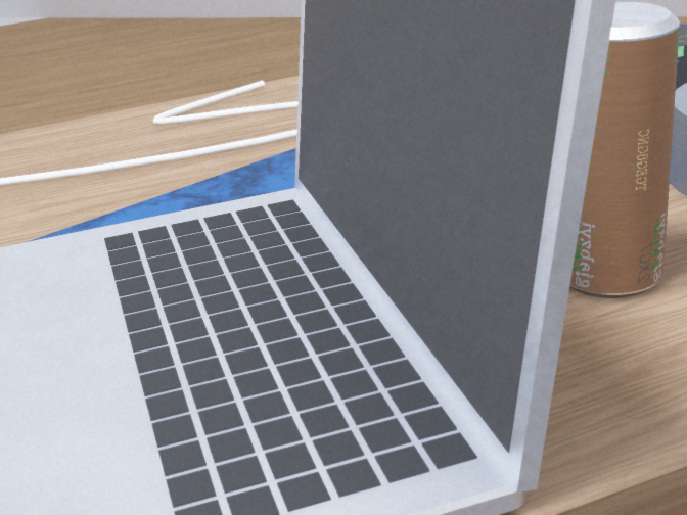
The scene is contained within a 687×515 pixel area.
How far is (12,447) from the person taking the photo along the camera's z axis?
1.345 ft

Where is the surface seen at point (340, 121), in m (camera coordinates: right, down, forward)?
(-0.001, -0.070, 0.523)

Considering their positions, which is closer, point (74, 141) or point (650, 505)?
point (650, 505)

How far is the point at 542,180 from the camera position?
0.326 m

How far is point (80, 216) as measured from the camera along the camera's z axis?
64.2cm

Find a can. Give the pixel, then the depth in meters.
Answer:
(630, 157), 0.458 meters

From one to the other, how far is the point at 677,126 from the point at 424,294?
0.241 m

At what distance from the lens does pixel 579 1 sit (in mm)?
297

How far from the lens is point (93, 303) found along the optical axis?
0.511 metres

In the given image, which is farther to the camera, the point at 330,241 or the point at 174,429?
the point at 330,241

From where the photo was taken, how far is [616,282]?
487 mm

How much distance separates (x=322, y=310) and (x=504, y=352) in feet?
0.458

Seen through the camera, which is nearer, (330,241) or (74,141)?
(330,241)

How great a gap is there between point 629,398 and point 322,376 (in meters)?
0.129

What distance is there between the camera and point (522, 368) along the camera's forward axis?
1.149 ft

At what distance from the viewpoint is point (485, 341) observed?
0.377 meters

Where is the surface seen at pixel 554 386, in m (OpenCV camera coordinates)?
(0.090, 0.055, 0.435)

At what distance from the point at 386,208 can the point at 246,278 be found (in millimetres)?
93

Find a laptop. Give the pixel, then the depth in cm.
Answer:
(307, 296), 49.7 cm
